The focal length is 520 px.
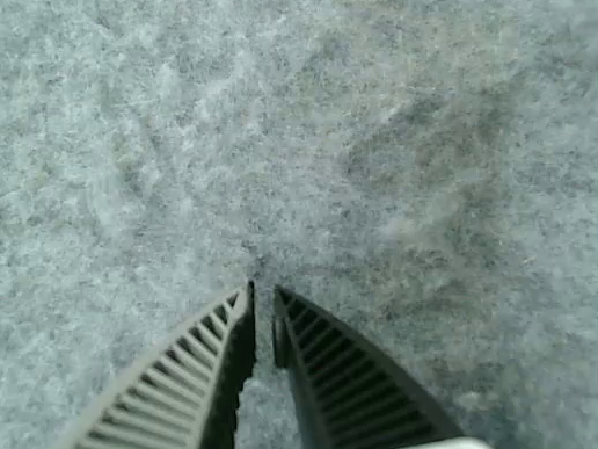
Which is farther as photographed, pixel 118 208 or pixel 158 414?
pixel 118 208

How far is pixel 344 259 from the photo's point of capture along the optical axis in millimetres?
152

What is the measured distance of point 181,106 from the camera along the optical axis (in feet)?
0.543

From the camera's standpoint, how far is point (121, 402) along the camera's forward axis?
0.094 metres

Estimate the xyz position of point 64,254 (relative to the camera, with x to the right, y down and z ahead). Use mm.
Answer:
(-70, 9, 159)

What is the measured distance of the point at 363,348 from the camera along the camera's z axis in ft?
0.351

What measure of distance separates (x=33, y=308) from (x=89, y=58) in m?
0.080

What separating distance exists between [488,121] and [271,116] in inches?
2.58

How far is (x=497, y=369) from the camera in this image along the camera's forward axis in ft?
0.467

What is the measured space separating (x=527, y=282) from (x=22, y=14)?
0.180 metres

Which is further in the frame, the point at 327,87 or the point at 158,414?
the point at 327,87

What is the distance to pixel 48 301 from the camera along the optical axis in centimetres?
15.7

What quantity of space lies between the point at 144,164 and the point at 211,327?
2.56 inches

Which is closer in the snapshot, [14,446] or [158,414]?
[158,414]

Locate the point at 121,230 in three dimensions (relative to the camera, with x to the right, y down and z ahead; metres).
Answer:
(-0.053, 0.002, 0.159)

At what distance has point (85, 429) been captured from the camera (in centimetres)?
8.8

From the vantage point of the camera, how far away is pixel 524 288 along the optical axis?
146mm

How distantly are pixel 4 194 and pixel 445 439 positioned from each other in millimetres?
147

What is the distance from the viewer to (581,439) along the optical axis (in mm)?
137

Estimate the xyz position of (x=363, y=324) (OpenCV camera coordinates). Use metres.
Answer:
(0.019, 0.029, 0.149)

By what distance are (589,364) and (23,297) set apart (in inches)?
6.41
